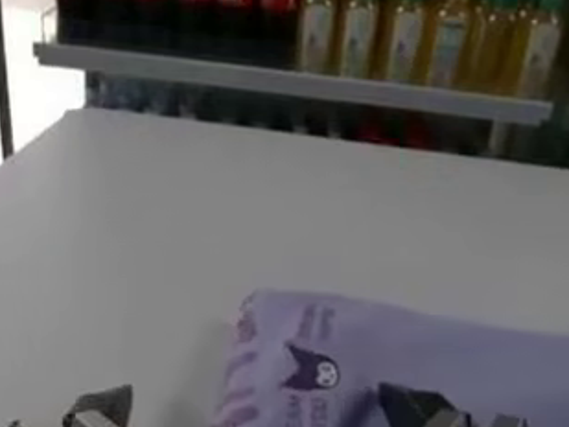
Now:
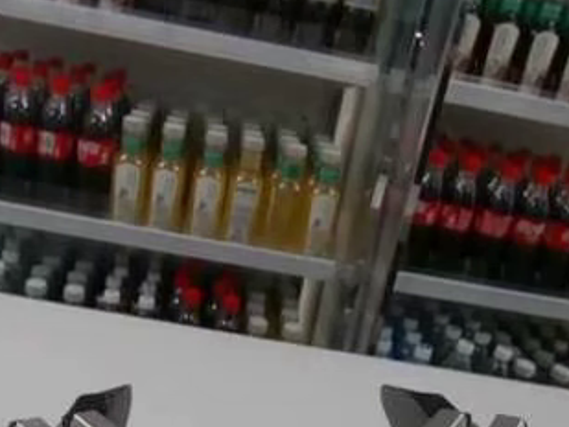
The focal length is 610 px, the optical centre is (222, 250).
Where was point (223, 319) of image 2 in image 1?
hidden
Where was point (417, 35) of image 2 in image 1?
out of view
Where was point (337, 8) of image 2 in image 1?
out of view
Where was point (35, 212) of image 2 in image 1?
[220, 67]
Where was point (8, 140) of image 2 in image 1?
out of view
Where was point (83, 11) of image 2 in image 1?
out of view
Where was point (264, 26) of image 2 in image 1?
out of view
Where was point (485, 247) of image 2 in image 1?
out of view
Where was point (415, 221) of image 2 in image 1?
out of view
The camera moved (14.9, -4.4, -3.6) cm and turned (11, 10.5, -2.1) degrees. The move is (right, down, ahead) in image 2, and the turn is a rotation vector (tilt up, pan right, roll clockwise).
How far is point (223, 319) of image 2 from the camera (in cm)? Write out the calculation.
Match in image 1: hidden, so can't triangulate
Estimated depth: about 117.6 cm
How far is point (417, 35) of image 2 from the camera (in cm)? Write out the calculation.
Match in image 1: out of view, so can't triangulate
Estimated depth: about 93.8 cm
